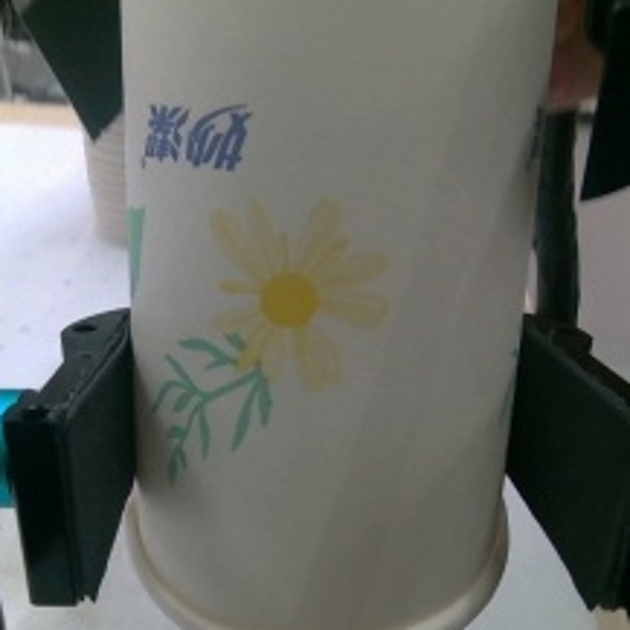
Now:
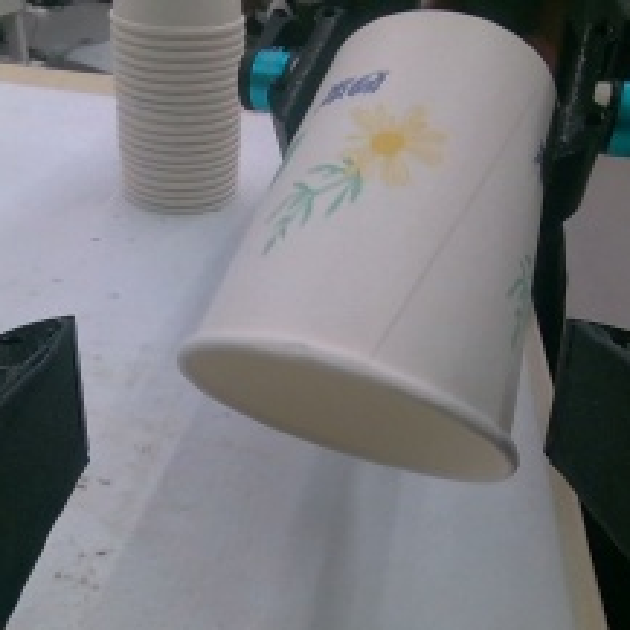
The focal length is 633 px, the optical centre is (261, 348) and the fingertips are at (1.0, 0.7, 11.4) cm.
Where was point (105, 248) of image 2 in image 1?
[77, 290]
